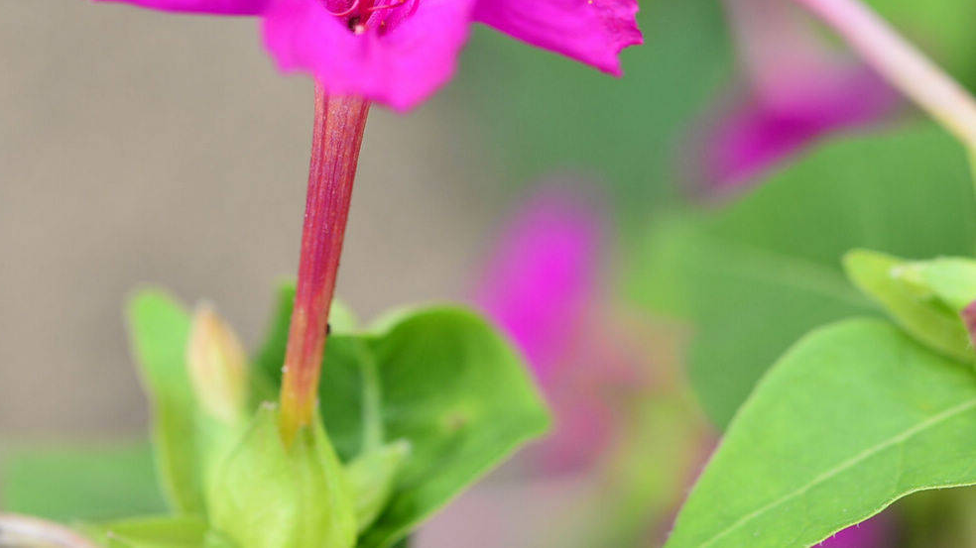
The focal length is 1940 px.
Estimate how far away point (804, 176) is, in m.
0.15
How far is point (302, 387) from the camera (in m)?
0.12
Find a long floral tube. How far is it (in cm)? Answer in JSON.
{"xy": [319, 249], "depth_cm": 11.4}
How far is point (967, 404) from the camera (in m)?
0.12
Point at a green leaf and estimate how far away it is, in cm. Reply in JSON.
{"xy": [168, 393], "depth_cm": 13.9}
